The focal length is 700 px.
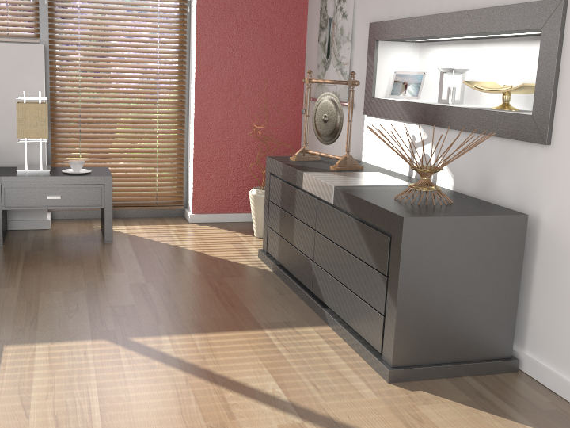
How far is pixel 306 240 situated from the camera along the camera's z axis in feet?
11.2

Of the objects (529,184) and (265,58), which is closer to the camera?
(529,184)

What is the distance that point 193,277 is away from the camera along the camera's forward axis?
371 cm

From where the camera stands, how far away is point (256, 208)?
15.1ft

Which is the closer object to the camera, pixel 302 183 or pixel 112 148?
pixel 302 183

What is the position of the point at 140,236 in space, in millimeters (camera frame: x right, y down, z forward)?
(-942, 147, 4534)

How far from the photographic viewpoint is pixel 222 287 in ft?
11.7

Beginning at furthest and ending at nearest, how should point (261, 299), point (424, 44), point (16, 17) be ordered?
point (16, 17) → point (424, 44) → point (261, 299)

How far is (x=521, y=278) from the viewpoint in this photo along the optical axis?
109 inches

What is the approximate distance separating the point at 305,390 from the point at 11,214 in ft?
9.38

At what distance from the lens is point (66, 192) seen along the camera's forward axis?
419 cm

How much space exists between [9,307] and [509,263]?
2131mm

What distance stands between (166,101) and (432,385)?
3119 millimetres

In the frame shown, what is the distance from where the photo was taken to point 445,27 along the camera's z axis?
3.21 metres

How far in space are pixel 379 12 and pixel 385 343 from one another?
2038 mm

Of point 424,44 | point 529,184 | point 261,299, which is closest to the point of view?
point 529,184

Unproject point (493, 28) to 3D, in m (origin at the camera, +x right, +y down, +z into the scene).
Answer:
(0.83, -0.74, 2.87)

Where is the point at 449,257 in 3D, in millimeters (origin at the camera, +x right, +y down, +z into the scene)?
(586, 154, 2548)

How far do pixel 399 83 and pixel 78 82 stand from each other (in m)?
2.27

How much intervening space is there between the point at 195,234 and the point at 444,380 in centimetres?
243

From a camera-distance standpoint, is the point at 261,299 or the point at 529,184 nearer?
the point at 529,184

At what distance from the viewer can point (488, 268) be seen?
2.61 meters

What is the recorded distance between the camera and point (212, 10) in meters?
4.76
